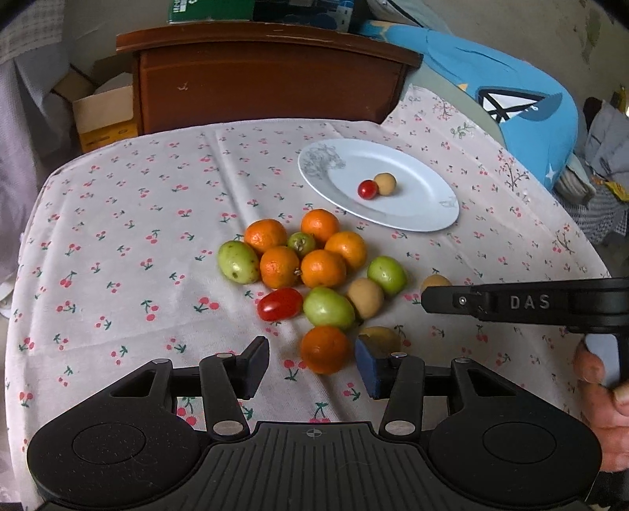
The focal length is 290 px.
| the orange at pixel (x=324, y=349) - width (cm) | 3.0 |
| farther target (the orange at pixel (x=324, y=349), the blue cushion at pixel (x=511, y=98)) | blue cushion |
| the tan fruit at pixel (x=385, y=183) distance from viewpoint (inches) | 12.2 |
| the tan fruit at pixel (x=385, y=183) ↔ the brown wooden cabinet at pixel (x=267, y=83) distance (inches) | 9.8 |
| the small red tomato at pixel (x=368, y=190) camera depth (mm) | 303 |
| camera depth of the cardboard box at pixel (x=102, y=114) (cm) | 37.3 |
